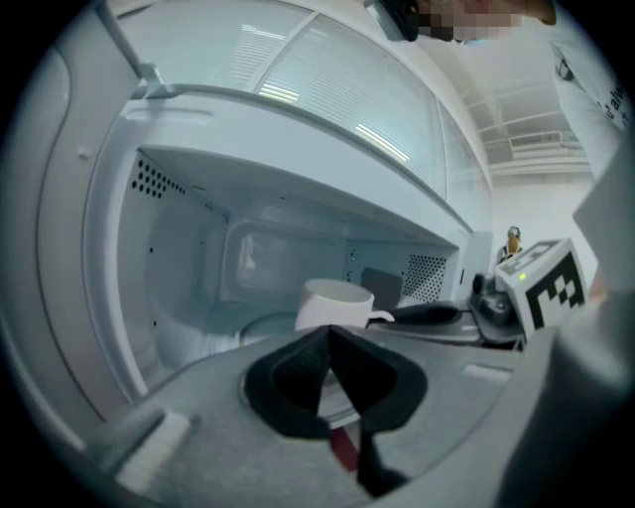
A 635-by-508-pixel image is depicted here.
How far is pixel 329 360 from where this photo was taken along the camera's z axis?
0.311ft

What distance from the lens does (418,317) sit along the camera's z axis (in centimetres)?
14.1

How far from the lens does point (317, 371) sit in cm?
8.0

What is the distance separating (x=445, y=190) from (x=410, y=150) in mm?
466

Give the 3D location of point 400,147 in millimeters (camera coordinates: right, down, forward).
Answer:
(407, -537, 611)

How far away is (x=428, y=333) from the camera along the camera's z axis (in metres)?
0.097

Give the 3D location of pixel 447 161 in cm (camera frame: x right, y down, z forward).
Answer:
(99.8, -71.7, 84.1)

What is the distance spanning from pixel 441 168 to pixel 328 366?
130.0 centimetres

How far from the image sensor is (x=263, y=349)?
0.226ft

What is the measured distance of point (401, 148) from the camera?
614 millimetres

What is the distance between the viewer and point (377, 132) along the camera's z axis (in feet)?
1.786

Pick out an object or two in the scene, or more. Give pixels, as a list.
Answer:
- cup [335,304]

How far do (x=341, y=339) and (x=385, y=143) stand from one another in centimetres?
79.6

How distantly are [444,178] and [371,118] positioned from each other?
28.24 inches

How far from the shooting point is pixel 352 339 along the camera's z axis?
0.266ft
